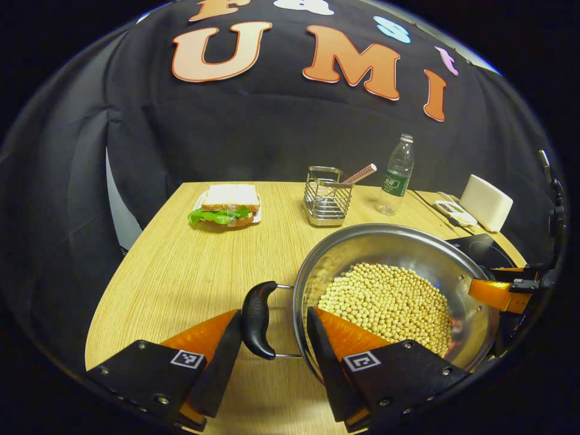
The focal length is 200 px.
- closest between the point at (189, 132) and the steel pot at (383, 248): steel pot at (383, 248)
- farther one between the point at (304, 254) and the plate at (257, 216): plate at (257, 216)
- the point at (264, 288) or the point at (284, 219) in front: point at (264, 288)
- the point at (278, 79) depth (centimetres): 44.3
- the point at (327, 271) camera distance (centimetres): 22.6
